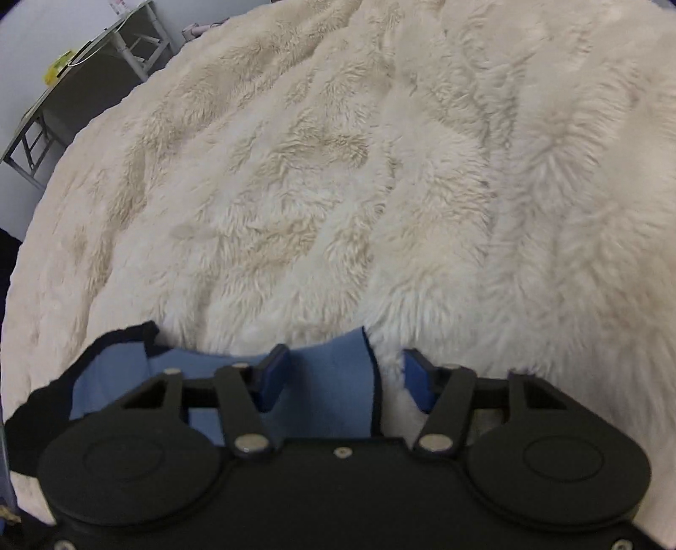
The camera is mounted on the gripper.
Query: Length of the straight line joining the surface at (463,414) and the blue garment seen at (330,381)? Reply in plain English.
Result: Looks like 78 millimetres.
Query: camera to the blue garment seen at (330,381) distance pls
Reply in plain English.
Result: Looks like 135 millimetres.
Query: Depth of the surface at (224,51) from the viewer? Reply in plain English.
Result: Maybe 281 millimetres.
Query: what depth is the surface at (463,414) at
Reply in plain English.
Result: It's roughly 67 millimetres from the lens.
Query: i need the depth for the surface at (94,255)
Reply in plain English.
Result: Maybe 254 millimetres.
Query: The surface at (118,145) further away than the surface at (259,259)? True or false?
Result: true
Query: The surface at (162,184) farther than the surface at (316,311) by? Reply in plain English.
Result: 91 millimetres.
